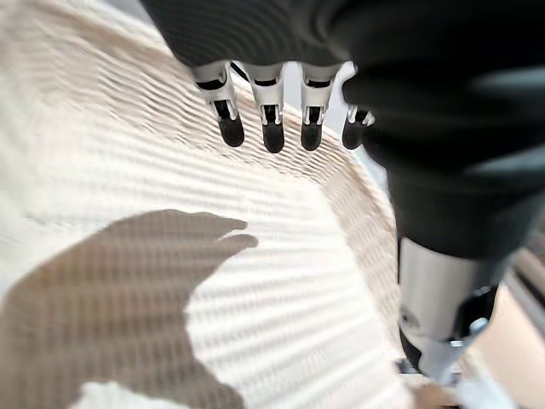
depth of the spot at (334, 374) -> It's roughly 0.210m from the lens.
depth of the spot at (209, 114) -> It's roughly 0.235m from the lens.
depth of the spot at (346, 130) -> It's roughly 0.155m from the lens.
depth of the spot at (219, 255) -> It's roughly 0.201m from the lens.
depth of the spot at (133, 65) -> It's roughly 0.192m from the lens.
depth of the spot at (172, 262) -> It's roughly 0.174m from the lens.
